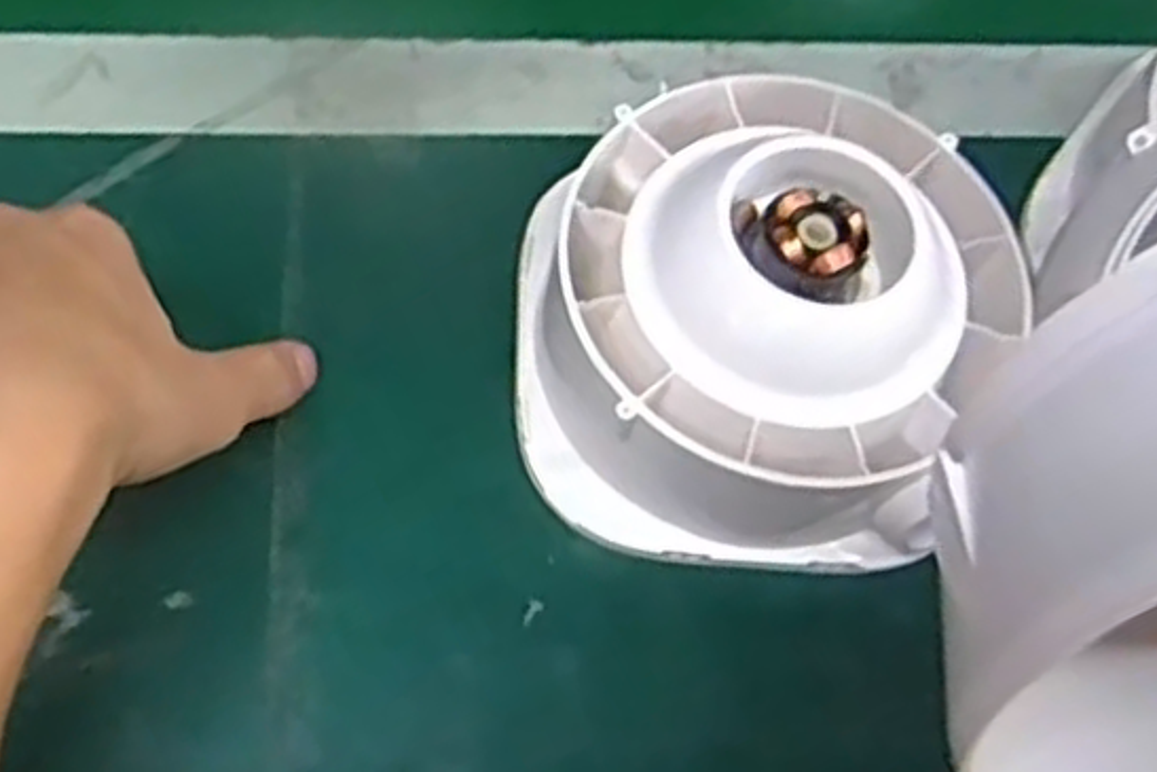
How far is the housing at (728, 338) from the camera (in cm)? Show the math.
Edges: (516, 322), (1032, 322)
True size: about 14.4 cm
Size in pixels = 1032 - 516 = 516 px
Focal length: about 1320 px
Distance from the camera = focal length * true size / size in pixels = 1320 * 14.4 / 516 = 36.8 cm
